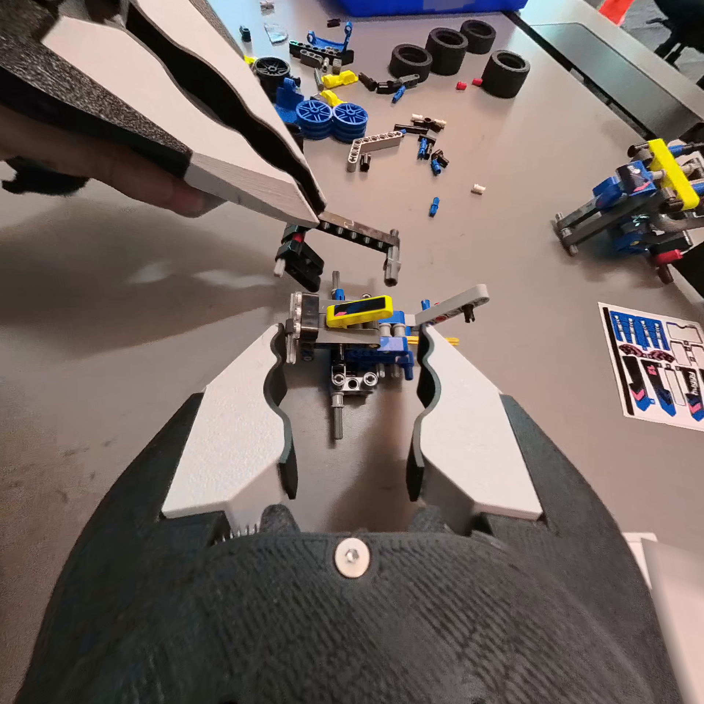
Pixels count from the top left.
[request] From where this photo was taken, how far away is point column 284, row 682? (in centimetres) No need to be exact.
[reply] 4 centimetres
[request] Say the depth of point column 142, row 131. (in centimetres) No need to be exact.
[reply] 10 centimetres
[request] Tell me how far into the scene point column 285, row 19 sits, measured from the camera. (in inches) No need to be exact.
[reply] 13 inches
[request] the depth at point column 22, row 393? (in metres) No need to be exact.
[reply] 0.15 metres
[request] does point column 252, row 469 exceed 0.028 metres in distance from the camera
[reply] Yes
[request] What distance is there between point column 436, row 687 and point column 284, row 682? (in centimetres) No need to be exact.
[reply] 2 centimetres
